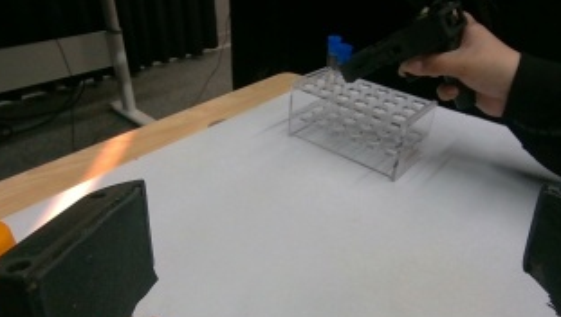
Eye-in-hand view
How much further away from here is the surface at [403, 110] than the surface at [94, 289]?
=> roughly 36.0 centimetres
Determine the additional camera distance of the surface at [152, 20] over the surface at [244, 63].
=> roughly 71.9 centimetres
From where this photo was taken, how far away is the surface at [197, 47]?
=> roughly 267.8 centimetres
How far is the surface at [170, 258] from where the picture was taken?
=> roughly 32.5 centimetres
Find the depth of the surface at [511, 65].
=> roughly 38.2 centimetres
